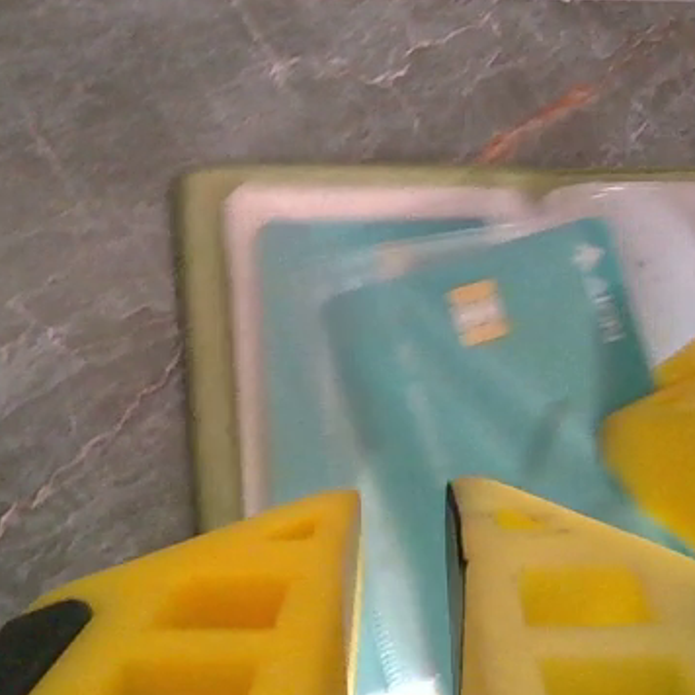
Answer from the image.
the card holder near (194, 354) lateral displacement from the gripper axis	Left 38 mm
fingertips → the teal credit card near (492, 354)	59 mm
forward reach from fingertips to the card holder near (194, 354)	46 mm
